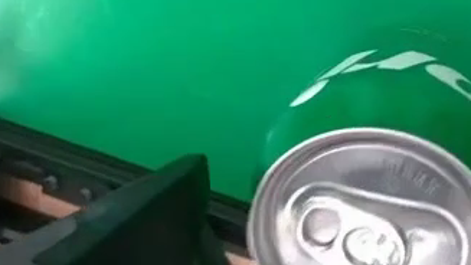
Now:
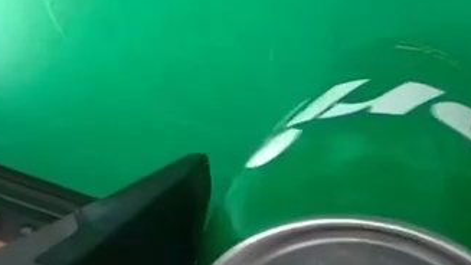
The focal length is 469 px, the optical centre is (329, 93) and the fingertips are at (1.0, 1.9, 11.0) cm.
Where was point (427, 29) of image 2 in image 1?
[424, 17]
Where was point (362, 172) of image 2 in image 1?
[371, 101]
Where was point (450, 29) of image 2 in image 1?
[445, 17]
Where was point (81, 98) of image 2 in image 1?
[128, 77]
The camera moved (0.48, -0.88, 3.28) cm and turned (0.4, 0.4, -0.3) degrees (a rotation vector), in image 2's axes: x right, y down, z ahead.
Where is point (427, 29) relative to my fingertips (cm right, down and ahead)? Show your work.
Same point in image 1: (424, 17)
Lens distortion: small
Without the rotation = (424, 17) rotated by (-0.4, -0.4, 0.3) degrees = (421, 21)
Disparity in y = 21 - 29 = -8 px, too small to triangulate
Depth ≈ 16.6 cm
Right of the camera = (x - centre x) · depth / focal length = (427 - 329) · 16.6 / 469 = 3.5 cm
Down from the camera = (y - centre y) · depth / focal length = (29 - 93) · 16.6 / 469 = -2.3 cm
From the fingertips = (right, down, depth) - fingertips = (3.5, -2.3, 16.6) - (1.0, 1.9, 11.0) = (2.5, -4.2, 5.6) cm
Would closing now pinch that exact spot? no
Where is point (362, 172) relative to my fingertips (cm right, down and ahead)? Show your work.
Same point in image 1: (371, 101)
Lens distortion: small
Without the rotation = (371, 101) rotated by (-0.4, -0.4, 0.3) degrees = (368, 104)
Disparity in y = 104 - 172 = -68 px
Pixels from centre = 104 - 93 = 11 px
Depth = (focal length · move down - pixels from centre · move ahead) / disparity = (469 · (-0.88) - 11 · 3.28) / (-68) = (-412.72 - 36.08) / (-68) = -448.8 / (-68) = 6.6 cm
Right of the camera = (x - centre x) · depth / focal length = (362 - 329) · 6.6 / 469 = 0.5 cm
Down from the camera = (y - centre y) · depth / focal length = (172 - 93) · 6.6 / 469 = 1.1 cm
From the fingertips = (right, down, depth) - fingertips = (0.5, 1.1, 6.6) - (1.0, 1.9, 11.0) = (-0.5, -0.8, -4.4) cm
Would closing now pinch that exact spot? no
